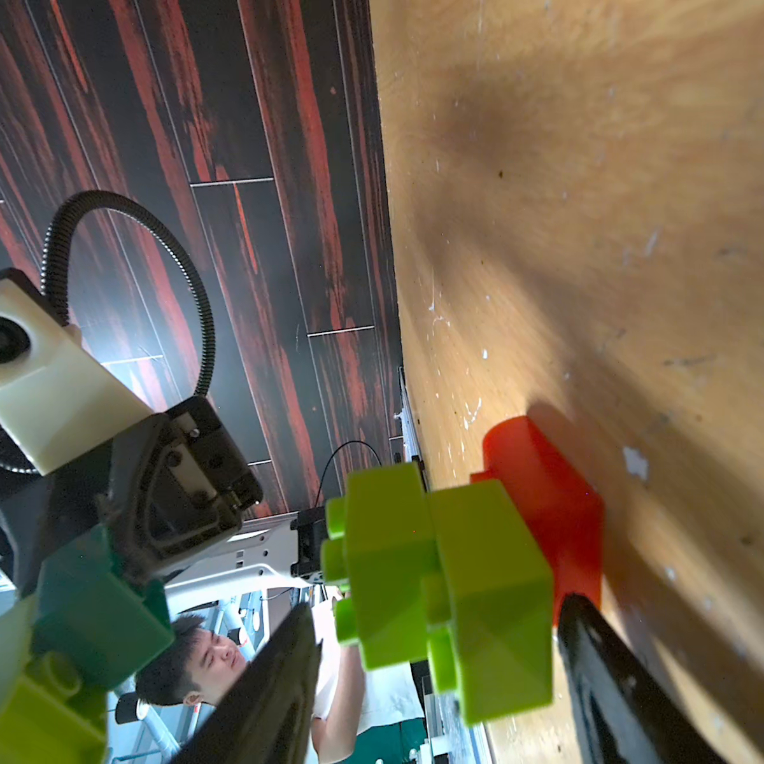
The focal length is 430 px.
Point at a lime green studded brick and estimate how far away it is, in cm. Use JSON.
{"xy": [441, 566], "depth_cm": 8.3}
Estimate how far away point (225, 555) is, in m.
0.467
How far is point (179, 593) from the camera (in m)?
0.447
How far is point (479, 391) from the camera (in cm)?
19.5
